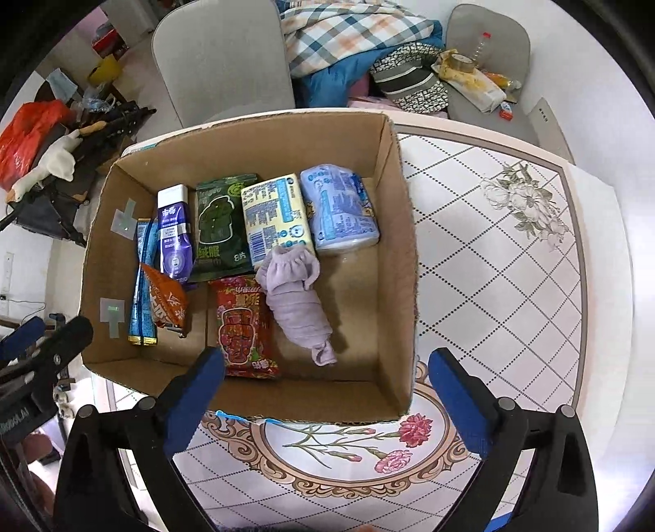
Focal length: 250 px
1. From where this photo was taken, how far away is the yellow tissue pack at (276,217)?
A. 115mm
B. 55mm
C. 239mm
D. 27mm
C
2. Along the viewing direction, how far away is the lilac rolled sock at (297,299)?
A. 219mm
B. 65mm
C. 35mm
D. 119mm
A
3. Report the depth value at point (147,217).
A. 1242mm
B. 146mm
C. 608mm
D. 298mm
D
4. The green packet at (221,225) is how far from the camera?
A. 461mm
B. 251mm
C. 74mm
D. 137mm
B
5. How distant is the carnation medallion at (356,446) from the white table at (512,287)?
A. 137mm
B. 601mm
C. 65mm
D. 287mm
D
